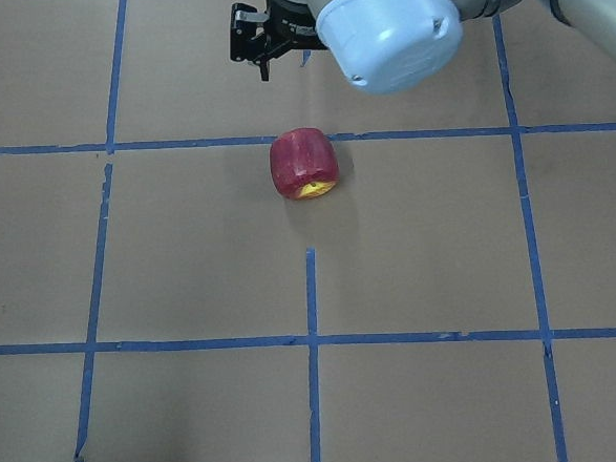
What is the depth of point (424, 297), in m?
0.798
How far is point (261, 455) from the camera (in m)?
0.741
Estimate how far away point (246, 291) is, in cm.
80.6
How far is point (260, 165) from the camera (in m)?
0.868
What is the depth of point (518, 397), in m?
0.751
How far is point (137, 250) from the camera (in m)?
0.837
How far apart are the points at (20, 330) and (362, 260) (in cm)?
38.5
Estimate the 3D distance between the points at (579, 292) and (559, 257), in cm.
4.1
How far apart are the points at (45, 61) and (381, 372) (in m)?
0.570
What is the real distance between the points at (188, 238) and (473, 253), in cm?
32.2
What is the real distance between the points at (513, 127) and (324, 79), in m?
0.235
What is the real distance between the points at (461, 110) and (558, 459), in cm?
39.3
